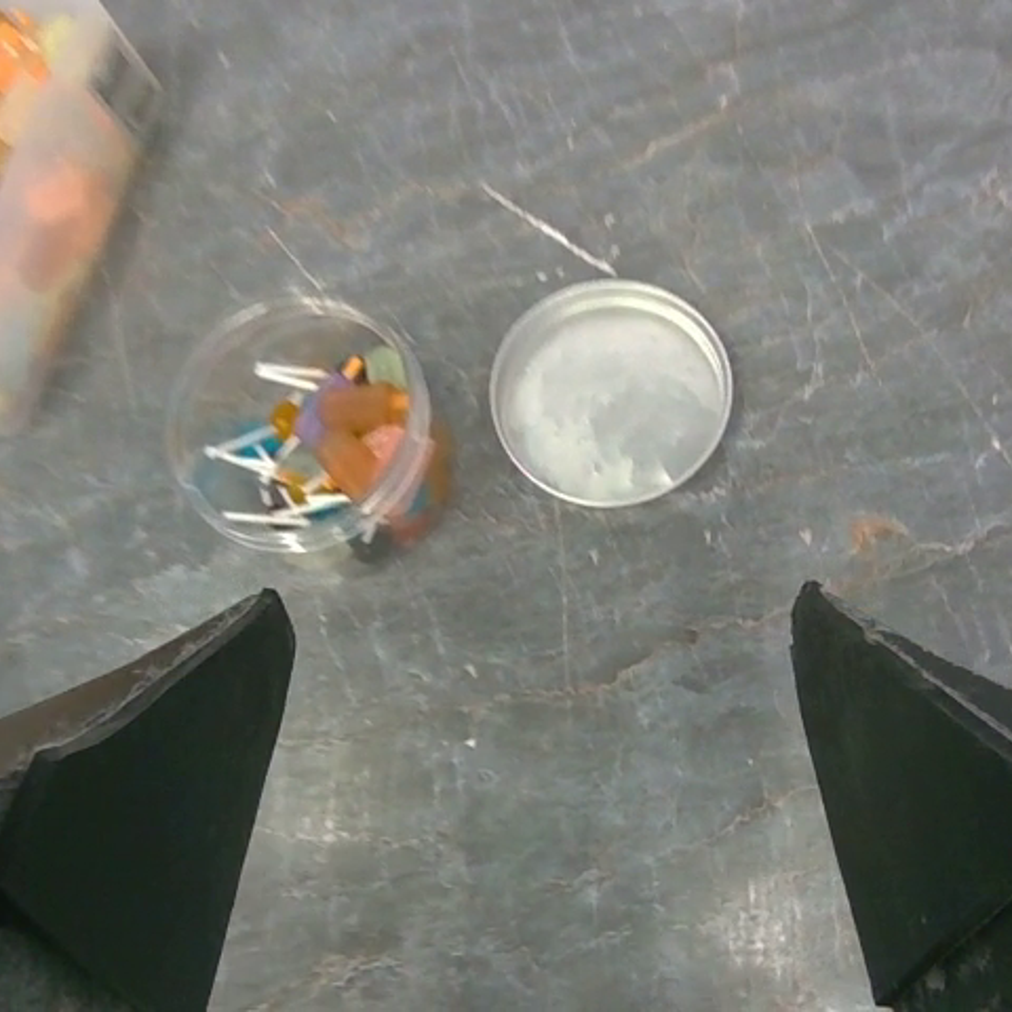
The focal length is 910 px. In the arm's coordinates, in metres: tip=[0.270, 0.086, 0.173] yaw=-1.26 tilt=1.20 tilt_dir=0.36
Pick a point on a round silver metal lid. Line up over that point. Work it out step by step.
Round silver metal lid: pixel (610, 374)
Where the gripper would land: (606, 705)
Offset right in the image ≈ 0.003 m
Offset up in the image ≈ 0.119 m
Image right, in the arm's axes = (cos(yaw), sin(yaw)) = (cos(-1.26), sin(-1.26)) = (0.306, -0.952)
Image up, in the arm's axes = (-sin(yaw), cos(yaw)) = (0.952, 0.306)
Move = offset right × image right + offset up × image up = 0.003 × (0.306, -0.952) + 0.119 × (0.952, 0.306) = (0.114, 0.034) m
New position = tip + move = (0.270, 0.086) + (0.114, 0.034) = (0.384, 0.120) m
Length of the move = √(0.114² + 0.034²) = 0.119 m
Lined up before the move (within 0.02 m)? 0.119 ≥ 0.02, so no
